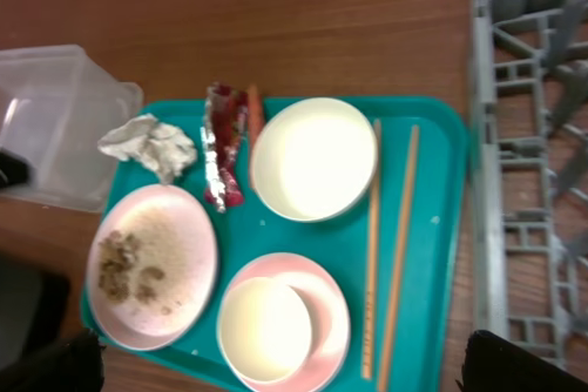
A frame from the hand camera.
TCP advance needed to reach the dish rack near (565, 60) - 27.3 centimetres
the dish rack near (565, 60) alignment move from the gripper axis - 23.8 centimetres to the right, 5.4 centimetres up
side shift to align with the teal tray near (255, 234) - 3.0 centimetres to the left
fingertip approach distance the teal tray near (255, 234) - 28.7 centimetres
